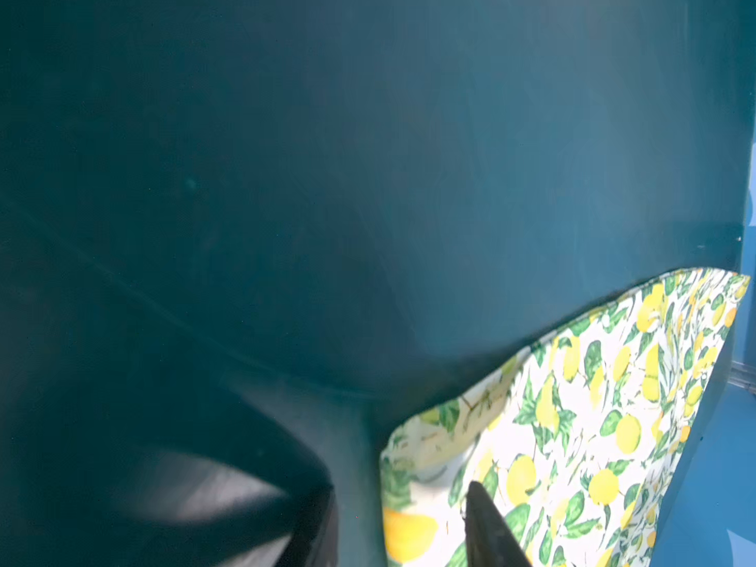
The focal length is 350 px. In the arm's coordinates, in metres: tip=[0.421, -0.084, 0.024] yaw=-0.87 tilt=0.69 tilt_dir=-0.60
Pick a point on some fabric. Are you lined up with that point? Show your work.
Fabric: at (568, 431)
Going straight down, the gripper lands at: (380, 470)
Offset right in the image: about 0.109 m
Offset up in the image: about -0.037 m (measured parallel to the ground, though from here the point appears above the landing spot)
Image right, in the arm's axes = (cos(yaw), sin(yaw)) = (cos(-0.87), sin(-0.87)) = (0.645, -0.764)
Image up, in the arm's axes = (-sin(yaw), cos(yaw)) = (0.764, 0.645)
Move = offset right * image right + offset up * image up = 0.109 * (0.645, -0.764) + (-0.037) * (0.764, 0.645) = (0.042, -0.107) m
Goal = tip + move = (0.421, -0.084) + (0.042, -0.107) = (0.463, -0.191) m
Distance to move = sqrt(0.042^2 + (-0.107)^2) = 0.115 m
Lined up (within 0.02 m)? 0.115 >= 0.02, so no
